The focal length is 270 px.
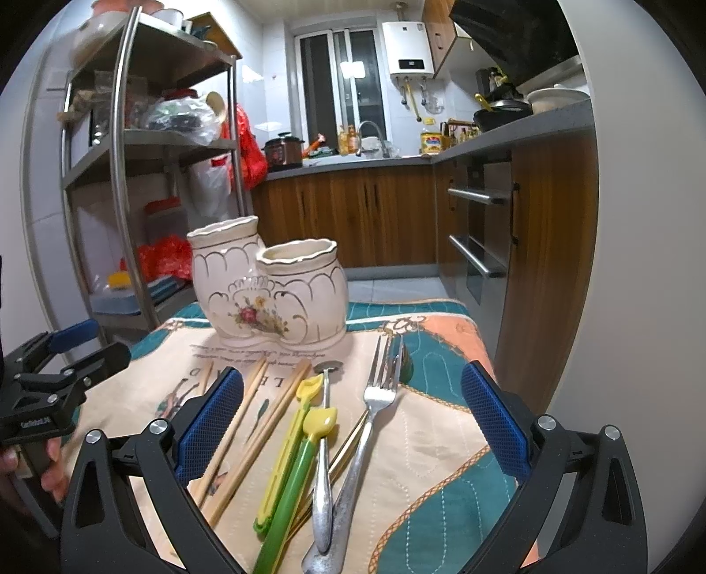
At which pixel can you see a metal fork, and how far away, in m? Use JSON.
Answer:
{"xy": [369, 420], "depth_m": 0.171}

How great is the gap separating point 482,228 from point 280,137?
1.491 metres

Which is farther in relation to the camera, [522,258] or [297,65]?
[297,65]

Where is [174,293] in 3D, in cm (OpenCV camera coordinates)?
(-47.4, 0.3, 60.3)

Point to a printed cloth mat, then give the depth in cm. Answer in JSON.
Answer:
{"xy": [441, 446], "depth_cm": 14.7}

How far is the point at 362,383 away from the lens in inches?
8.56

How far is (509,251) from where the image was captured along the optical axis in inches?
24.10

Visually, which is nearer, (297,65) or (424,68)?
(424,68)

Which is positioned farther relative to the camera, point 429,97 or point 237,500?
point 429,97

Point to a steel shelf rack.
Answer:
(128,168)

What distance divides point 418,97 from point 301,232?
1.440 metres

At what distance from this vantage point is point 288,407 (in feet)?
0.647

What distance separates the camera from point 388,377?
0.207 m

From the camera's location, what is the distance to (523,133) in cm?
38.8

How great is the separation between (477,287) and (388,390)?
2.783 ft

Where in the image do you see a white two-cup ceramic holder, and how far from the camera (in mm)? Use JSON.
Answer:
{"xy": [269, 292], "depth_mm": 241}

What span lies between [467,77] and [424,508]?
7.460 feet

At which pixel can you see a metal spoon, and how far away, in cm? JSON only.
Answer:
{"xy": [324, 446], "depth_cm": 15.0}

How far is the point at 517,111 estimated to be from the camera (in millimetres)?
745

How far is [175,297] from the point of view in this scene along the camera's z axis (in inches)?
23.22

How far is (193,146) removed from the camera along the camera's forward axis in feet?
1.991

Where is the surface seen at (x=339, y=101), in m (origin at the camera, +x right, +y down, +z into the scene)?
(-0.124, -1.638, 1.915)
